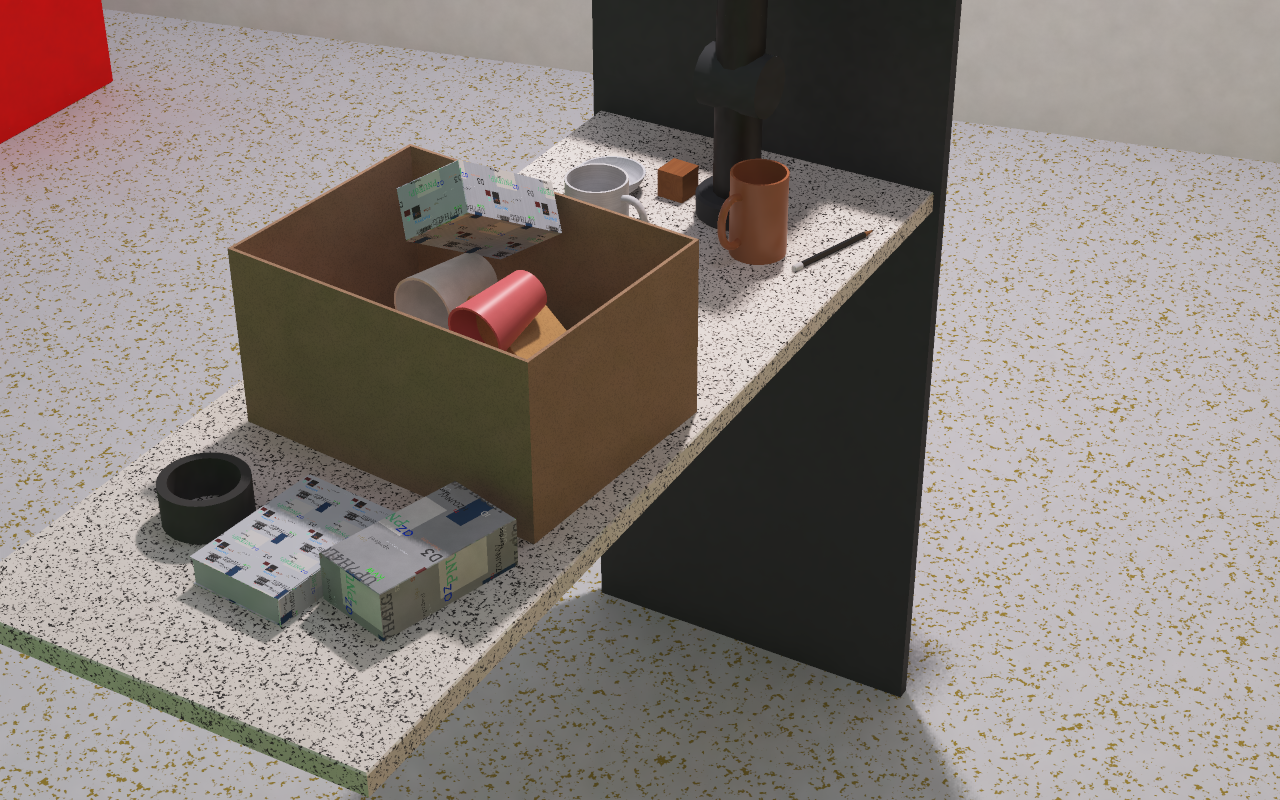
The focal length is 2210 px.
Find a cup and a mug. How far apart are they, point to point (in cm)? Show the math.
Cup: at (501, 308), depth ≈ 227.5 cm
Mug: at (756, 212), depth ≈ 271.1 cm
Gap in the image plane ≈ 31.6 cm
Depth gap = 271.1 − 227.5 = 43.6 cm
Distance = √(gap in the image plane² + depth gap²) = √(31.6² + 43.6²) = 53.8 cm
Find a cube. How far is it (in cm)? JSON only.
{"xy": [678, 180], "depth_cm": 287.3}
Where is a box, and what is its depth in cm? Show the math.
Position in the image: (478, 210)
Edges: (397, 193), (560, 225)
Apparent span = √((560 − 397)² + (225 − 193)²) = 166 px
Real span ≈ 18.5 cm
Depth = focal length × real span / apparent span = 2210 × 18.5 / 166 = 246.3 cm
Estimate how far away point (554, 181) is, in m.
2.941
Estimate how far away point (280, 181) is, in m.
4.817
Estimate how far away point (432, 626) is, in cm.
215.5
